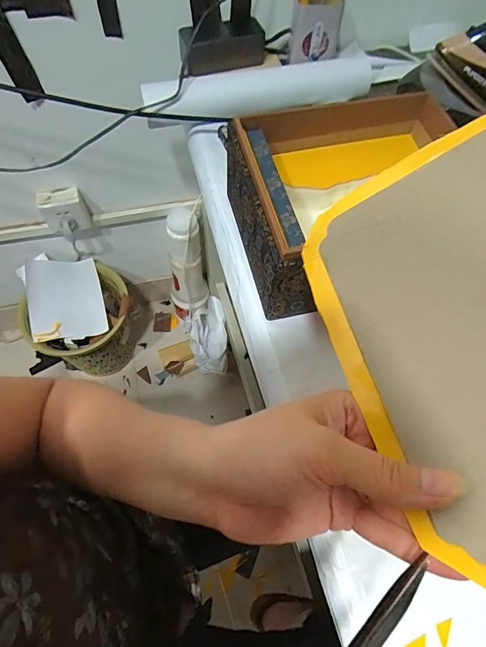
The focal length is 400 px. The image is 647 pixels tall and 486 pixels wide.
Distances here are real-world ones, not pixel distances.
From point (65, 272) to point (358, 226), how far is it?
93.4cm

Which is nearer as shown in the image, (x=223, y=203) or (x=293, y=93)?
(x=223, y=203)

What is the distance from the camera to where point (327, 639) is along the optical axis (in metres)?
0.44

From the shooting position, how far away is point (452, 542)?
171 millimetres

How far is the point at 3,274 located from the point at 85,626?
1.01 meters

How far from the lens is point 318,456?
176 mm

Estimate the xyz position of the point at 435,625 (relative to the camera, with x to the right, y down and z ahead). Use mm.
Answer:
(166, 259, 341)

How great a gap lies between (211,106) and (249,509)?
0.61 metres

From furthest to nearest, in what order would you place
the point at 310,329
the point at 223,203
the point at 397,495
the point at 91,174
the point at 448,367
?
1. the point at 91,174
2. the point at 223,203
3. the point at 310,329
4. the point at 448,367
5. the point at 397,495

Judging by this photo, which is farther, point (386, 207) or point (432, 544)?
point (386, 207)

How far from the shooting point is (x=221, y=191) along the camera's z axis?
0.55m

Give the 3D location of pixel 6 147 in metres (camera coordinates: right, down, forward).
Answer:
(-0.430, -0.320, 0.722)

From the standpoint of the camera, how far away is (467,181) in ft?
0.71

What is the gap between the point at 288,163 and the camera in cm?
51.5

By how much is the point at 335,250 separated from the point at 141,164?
0.75 metres

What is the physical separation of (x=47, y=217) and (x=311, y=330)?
0.73 m

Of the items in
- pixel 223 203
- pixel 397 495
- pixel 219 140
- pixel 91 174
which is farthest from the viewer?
pixel 91 174

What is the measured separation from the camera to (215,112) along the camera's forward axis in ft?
2.04

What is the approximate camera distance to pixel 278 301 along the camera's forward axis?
425mm

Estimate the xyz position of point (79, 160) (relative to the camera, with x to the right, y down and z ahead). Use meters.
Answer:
(-0.339, -0.338, 0.822)

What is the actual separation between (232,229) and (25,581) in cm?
41.7

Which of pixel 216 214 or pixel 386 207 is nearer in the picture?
pixel 386 207

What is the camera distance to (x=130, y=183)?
0.94m
